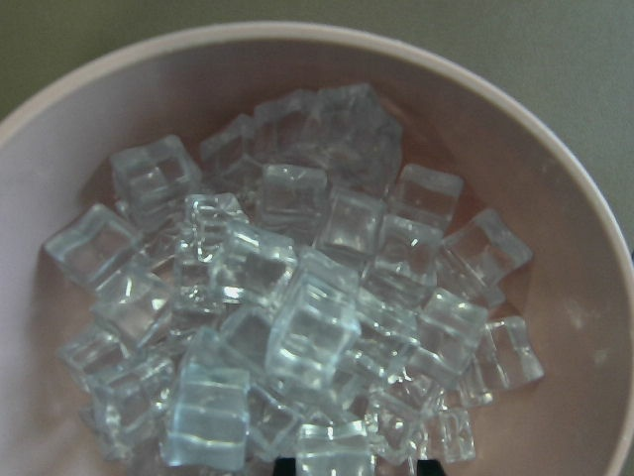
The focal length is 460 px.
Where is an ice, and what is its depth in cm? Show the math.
Location: (100, 242)
Opposite edges: (63, 272), (122, 219)
Size in pixels = √((122 − 63)² + (272 − 219)²) = 79 px
Real size ≈ 2.6 cm
Depth = focal length × real size ÷ size in pixels = 460 × 2.6 ÷ 79 = 15.1 cm
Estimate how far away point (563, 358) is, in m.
0.154
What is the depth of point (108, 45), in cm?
19.0
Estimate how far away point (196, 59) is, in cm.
10.8
